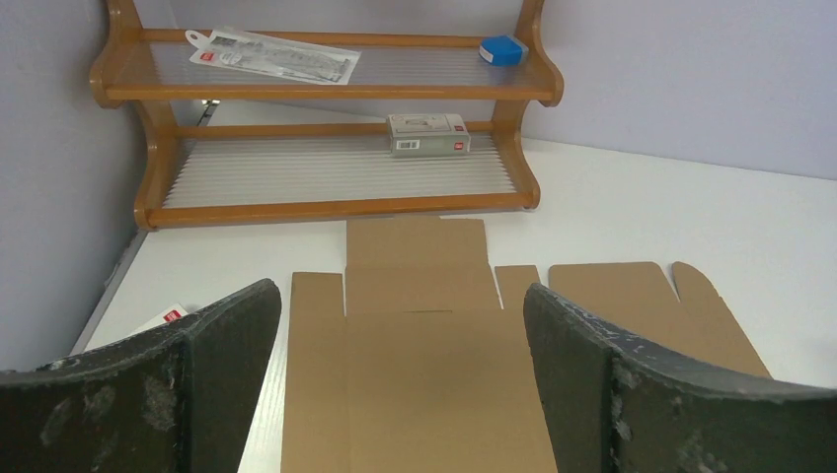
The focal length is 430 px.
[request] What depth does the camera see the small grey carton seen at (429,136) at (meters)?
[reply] about 0.595 meters
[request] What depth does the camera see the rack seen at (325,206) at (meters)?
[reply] about 0.522 meters
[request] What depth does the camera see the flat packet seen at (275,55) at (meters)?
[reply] about 0.482 meters
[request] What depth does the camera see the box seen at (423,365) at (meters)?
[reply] about 0.442 meters
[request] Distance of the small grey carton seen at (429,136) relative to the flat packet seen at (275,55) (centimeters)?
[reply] about 22.1 centimeters
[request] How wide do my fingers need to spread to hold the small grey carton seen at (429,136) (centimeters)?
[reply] about 6.1 centimeters
